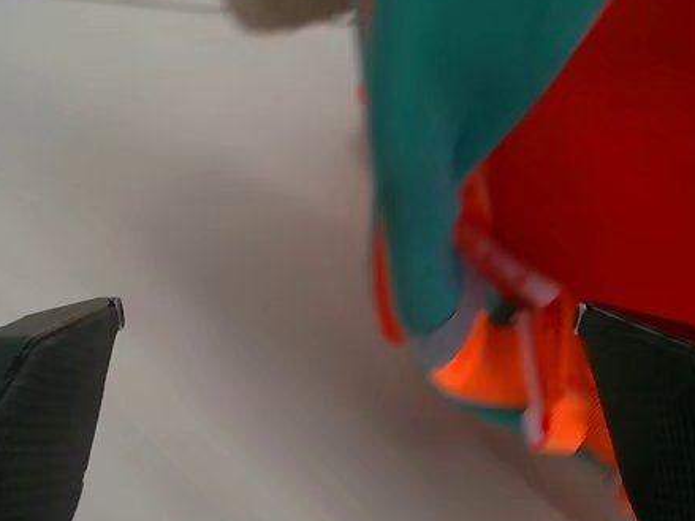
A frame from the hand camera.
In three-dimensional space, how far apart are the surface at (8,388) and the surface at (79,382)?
Roughly 1.9 cm.
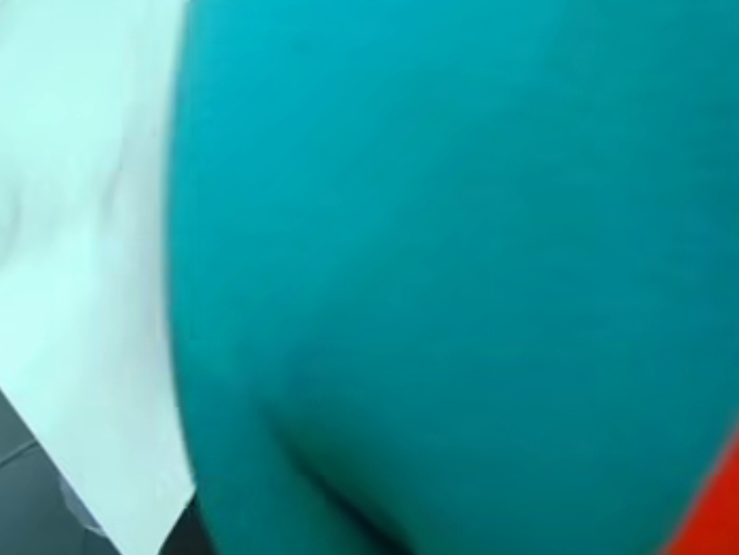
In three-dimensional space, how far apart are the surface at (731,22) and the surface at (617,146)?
Roughly 0.9 cm.
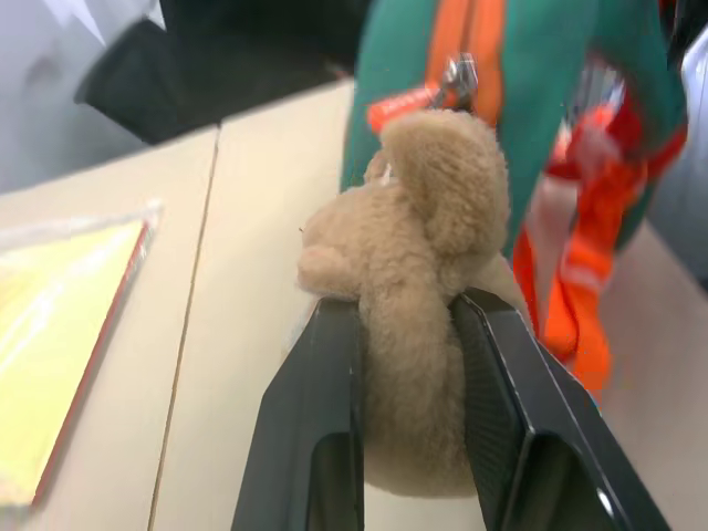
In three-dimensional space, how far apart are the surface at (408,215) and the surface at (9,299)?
Roughly 53.8 cm.
